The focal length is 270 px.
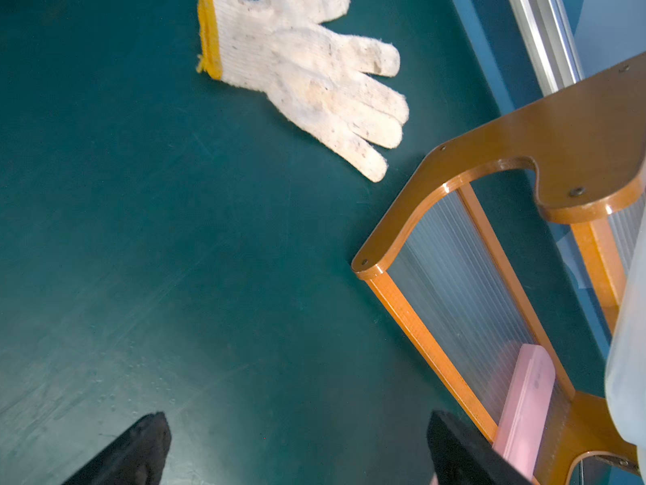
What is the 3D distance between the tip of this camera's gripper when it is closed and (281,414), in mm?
145

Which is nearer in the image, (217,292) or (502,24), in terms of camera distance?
(217,292)

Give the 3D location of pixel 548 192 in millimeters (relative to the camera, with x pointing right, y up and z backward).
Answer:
(127, 26, -169)

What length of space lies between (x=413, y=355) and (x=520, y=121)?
224 mm

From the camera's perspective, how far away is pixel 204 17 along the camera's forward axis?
0.201 meters

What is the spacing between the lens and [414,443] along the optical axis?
294 mm

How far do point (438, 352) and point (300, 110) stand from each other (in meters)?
0.261

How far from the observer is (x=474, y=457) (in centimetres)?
6.9

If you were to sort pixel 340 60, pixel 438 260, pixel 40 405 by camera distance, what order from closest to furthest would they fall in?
pixel 40 405, pixel 340 60, pixel 438 260

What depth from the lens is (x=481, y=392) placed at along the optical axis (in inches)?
13.54

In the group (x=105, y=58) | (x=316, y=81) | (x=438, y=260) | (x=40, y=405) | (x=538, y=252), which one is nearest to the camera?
(x=40, y=405)

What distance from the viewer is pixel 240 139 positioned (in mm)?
212

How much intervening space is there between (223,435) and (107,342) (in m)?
0.102

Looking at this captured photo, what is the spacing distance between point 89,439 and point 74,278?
0.092 m

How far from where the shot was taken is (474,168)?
0.787 ft

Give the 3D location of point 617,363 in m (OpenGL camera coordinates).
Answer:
(0.157, -0.061, -0.156)

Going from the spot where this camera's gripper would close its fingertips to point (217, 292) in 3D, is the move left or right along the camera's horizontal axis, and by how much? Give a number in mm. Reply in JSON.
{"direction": "left", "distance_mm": 70}

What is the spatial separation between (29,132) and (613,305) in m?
0.353

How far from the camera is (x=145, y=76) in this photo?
18.0cm

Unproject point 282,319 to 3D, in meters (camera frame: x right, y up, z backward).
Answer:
(-0.034, -0.060, -0.219)

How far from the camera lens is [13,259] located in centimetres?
13.5

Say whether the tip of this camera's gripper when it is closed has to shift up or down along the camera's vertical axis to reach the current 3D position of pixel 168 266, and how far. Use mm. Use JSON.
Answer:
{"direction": "up", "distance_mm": 41}

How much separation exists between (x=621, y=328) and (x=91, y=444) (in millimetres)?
318

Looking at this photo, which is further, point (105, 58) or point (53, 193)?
point (105, 58)

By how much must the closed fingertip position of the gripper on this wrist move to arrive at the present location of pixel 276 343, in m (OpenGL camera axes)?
(-0.030, -0.021, -0.124)

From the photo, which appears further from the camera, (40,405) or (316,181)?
(316,181)

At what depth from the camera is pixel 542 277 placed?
47.4 centimetres
